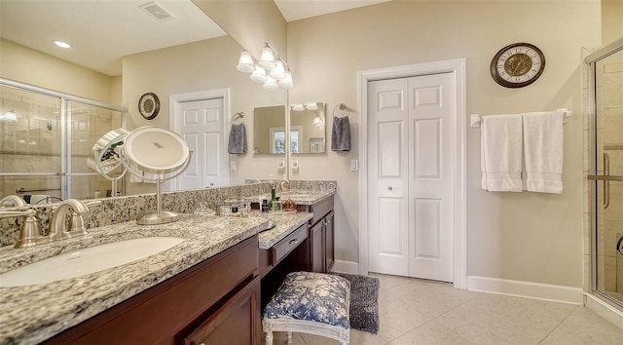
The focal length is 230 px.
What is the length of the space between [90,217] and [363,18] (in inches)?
108

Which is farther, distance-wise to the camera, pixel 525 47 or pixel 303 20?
pixel 303 20

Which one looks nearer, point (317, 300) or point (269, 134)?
point (317, 300)

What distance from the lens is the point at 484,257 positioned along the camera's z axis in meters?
2.11

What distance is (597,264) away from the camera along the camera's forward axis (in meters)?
1.84

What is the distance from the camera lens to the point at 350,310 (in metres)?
1.79

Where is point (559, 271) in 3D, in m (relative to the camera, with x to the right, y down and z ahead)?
(2.05, 0.82, 1.94)

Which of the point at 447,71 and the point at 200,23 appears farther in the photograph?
the point at 447,71

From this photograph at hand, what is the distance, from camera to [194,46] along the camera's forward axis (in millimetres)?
1472

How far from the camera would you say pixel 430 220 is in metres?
2.33

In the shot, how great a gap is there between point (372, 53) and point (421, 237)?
1938 millimetres

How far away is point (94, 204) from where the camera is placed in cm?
89

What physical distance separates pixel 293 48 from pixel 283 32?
0.19 meters

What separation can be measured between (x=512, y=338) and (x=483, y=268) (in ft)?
2.21

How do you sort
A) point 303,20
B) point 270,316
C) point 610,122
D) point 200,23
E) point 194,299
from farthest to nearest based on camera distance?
point 303,20
point 610,122
point 200,23
point 270,316
point 194,299

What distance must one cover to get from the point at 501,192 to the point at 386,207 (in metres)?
0.98

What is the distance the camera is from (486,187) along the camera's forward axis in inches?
80.2

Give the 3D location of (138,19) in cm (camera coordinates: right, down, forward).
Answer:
(-83, -73, 112)

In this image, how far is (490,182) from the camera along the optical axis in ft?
6.60

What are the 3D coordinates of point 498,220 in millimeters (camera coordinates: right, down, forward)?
(1654, 425, 2072)

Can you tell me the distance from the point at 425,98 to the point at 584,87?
3.72 feet

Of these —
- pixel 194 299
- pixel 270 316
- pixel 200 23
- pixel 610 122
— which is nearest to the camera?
pixel 194 299

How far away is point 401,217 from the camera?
241cm
